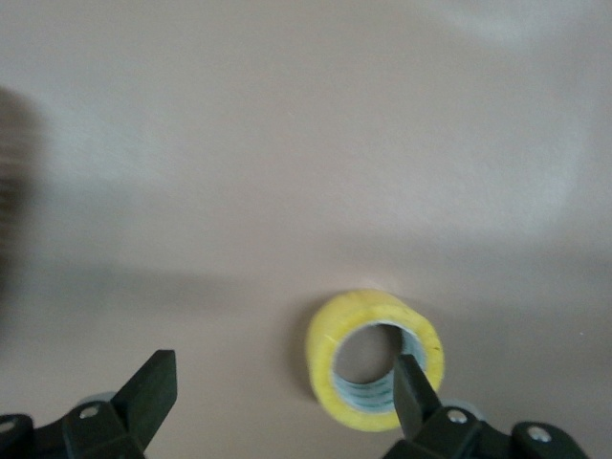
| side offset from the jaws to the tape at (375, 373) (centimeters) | 7.3 to the right |
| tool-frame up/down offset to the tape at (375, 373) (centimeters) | 8.6 down |
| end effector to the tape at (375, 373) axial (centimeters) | 17.9 |
